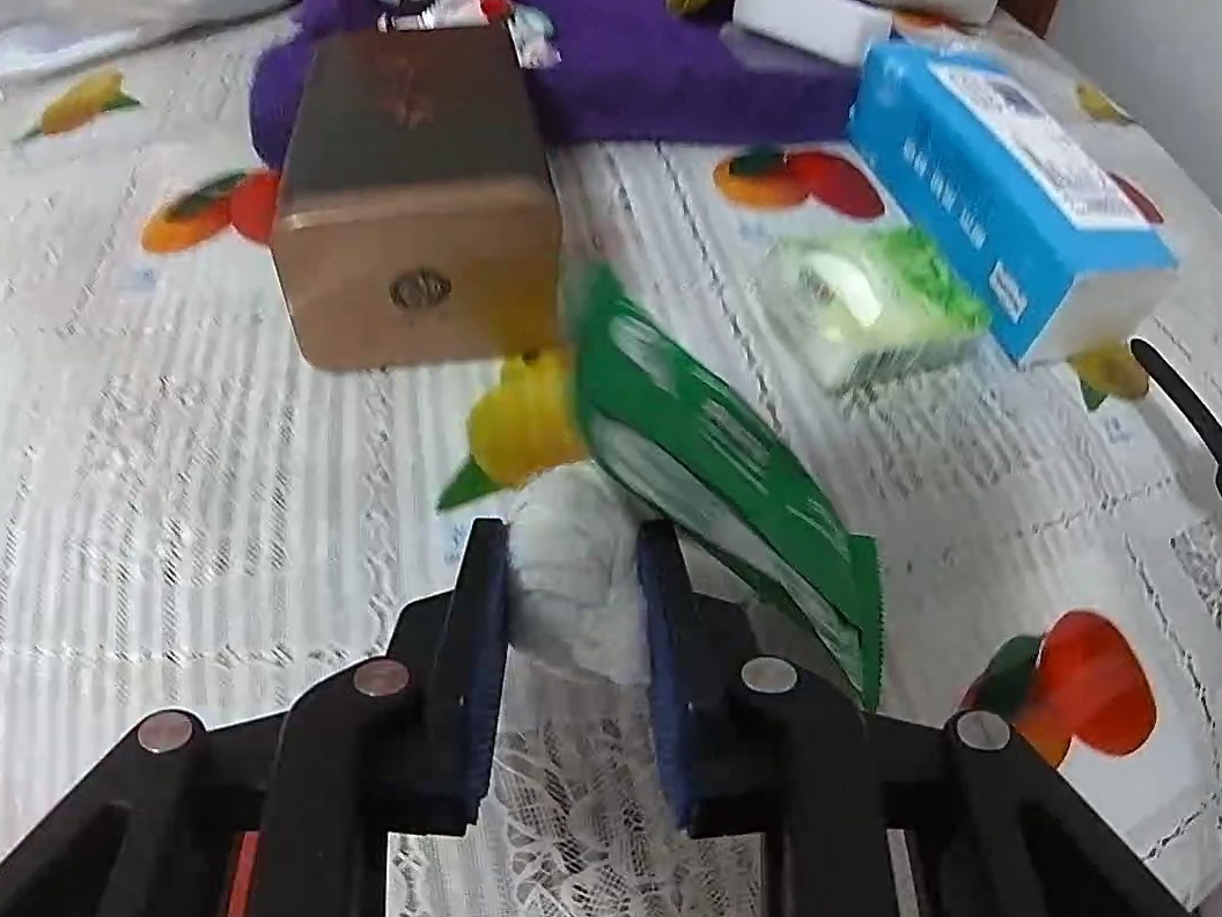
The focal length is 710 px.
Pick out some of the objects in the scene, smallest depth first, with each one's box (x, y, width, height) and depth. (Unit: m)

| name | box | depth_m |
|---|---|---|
| white plush toy | [508, 462, 141, 223] | 0.113 |
| brown metal box | [272, 25, 289, 346] | 0.183 |
| blue and white box | [848, 38, 329, 326] | 0.204 |
| green and white packet | [759, 226, 232, 168] | 0.220 |

